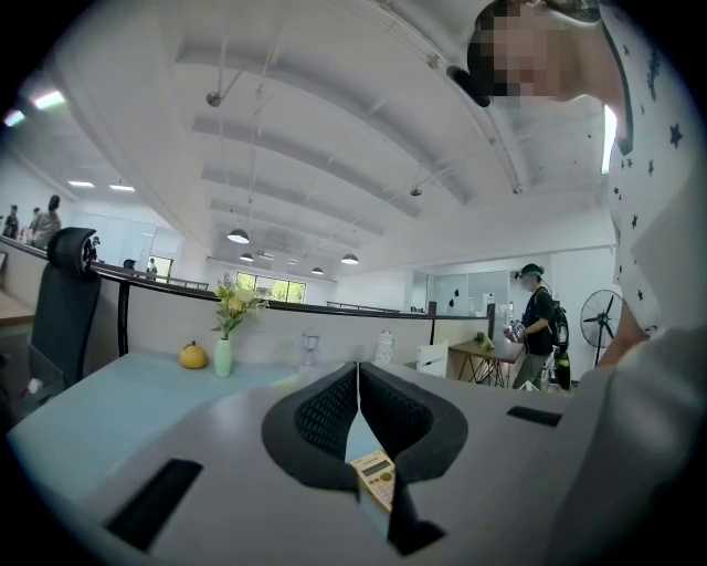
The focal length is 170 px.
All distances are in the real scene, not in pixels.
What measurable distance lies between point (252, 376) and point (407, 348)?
91.8 centimetres

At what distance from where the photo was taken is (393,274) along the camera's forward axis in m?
4.982

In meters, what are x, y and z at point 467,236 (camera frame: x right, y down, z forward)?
(2.615, -1.028, 3.314)

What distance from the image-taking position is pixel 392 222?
4904mm

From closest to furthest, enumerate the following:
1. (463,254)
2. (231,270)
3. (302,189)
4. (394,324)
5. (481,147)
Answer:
(394,324)
(481,147)
(463,254)
(302,189)
(231,270)

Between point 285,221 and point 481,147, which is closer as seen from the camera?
point 481,147

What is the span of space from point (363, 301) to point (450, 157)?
4.516 metres

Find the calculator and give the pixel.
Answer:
(376, 479)

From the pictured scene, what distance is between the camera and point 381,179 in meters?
3.270

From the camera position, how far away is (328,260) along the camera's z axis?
6287 millimetres

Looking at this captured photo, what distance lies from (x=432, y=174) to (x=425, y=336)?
2848 mm

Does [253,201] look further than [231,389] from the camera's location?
Yes

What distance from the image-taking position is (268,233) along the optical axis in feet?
17.870

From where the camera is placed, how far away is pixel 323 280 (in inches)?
224.98

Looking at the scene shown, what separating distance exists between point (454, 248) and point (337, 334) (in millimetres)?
3855

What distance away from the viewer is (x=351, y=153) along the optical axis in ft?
8.701

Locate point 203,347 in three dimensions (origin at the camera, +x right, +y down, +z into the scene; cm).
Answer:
(-55.8, 25.0, 47.2)

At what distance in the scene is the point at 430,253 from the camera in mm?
4079
